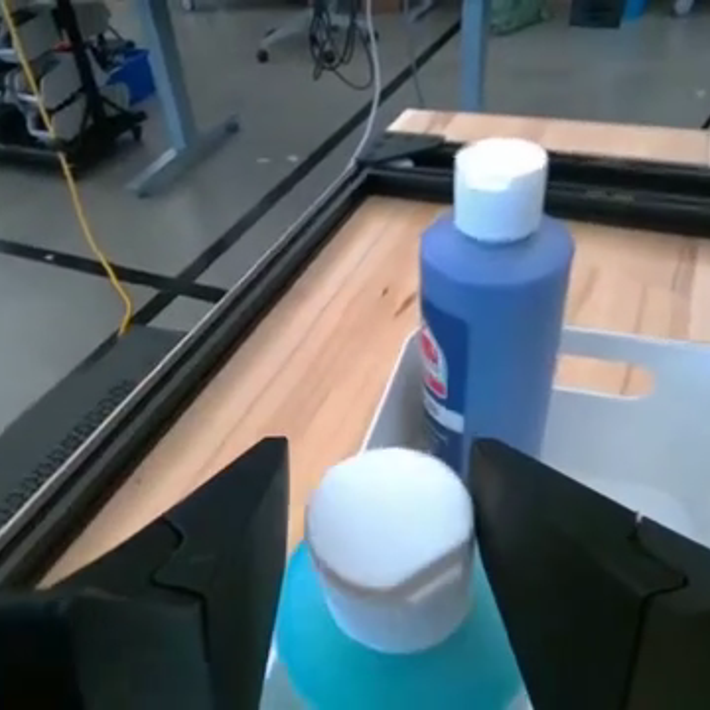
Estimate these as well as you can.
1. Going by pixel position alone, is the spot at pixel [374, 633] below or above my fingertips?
In the image, the spot at pixel [374, 633] is below the fingertips.
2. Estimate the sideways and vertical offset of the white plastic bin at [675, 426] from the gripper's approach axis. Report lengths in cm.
Move the gripper 13.3 cm to the right and 5.9 cm down.
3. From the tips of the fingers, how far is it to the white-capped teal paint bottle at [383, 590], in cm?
Around 2.5 cm, I'd say.
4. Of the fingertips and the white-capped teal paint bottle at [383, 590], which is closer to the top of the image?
The fingertips are closer to the top edge than the white-capped teal paint bottle at [383, 590].
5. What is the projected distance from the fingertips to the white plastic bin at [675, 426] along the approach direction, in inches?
5.5 in ahead.
